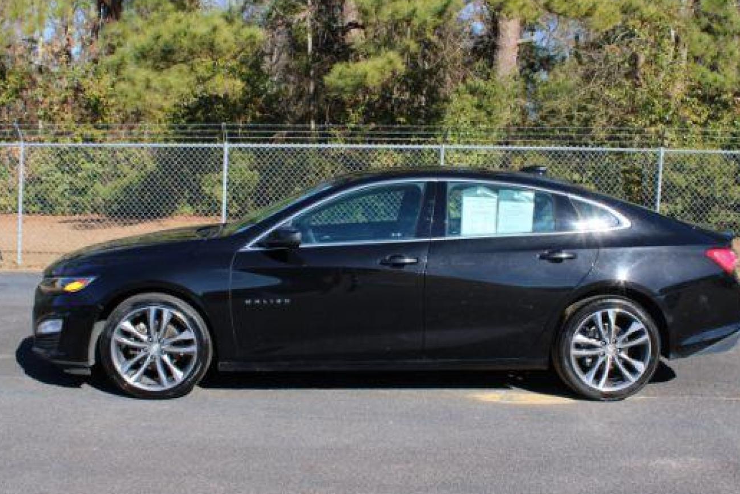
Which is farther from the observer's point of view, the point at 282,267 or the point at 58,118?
the point at 58,118

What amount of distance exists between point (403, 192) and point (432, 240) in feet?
1.41

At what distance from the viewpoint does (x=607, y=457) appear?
15.9 feet

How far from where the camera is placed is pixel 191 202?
17627 millimetres

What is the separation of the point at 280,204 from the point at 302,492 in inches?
97.4

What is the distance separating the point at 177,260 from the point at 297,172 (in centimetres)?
1078

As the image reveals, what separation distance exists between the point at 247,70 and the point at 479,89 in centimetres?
476

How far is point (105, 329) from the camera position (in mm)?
5822

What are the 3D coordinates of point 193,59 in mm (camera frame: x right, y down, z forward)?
(-3084, -3285, 15441)

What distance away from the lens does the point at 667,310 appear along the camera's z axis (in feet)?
19.1

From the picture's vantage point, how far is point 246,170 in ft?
54.0

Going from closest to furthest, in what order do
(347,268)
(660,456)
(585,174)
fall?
(660,456) → (347,268) → (585,174)

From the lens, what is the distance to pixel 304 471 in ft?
15.2

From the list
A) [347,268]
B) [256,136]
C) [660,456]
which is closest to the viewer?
[660,456]

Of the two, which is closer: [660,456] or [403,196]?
[660,456]

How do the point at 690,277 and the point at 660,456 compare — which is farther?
the point at 690,277

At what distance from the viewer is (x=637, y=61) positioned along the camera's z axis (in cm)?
1693

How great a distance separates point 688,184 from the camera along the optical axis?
14405 millimetres

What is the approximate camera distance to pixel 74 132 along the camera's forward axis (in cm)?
1830

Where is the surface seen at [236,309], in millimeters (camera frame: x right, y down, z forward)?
(-860, 401, 5734)

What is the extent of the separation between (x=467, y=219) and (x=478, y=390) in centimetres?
122

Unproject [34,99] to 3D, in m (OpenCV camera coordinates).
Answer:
(-7.38, -3.25, 19.53)

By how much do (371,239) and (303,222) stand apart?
0.48 meters
